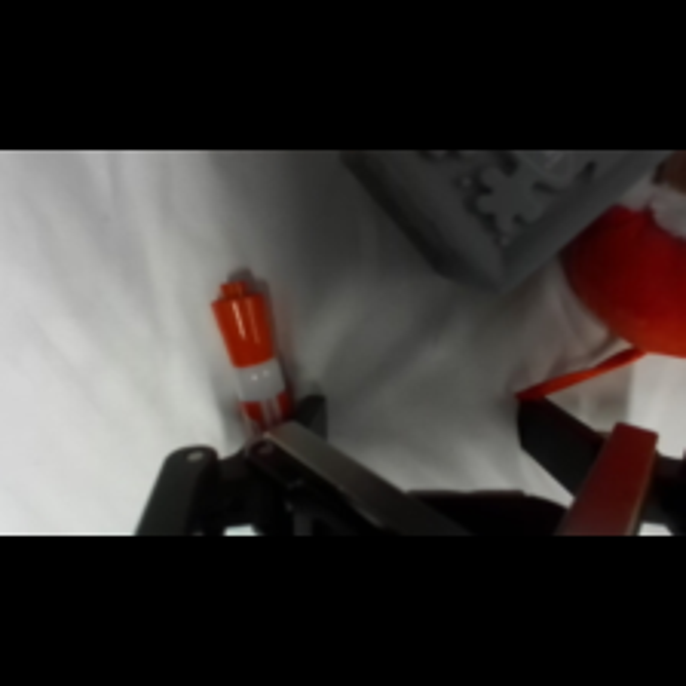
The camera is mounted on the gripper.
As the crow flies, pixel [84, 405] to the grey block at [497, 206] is 0.15m.
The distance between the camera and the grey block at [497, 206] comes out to 0.09m.
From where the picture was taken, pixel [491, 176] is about 0.09m away.
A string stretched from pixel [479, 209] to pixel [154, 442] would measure 0.14m.
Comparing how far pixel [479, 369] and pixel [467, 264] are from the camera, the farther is pixel [479, 369].
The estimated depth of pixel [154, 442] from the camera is 0.14m.
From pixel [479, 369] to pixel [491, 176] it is 0.07m.
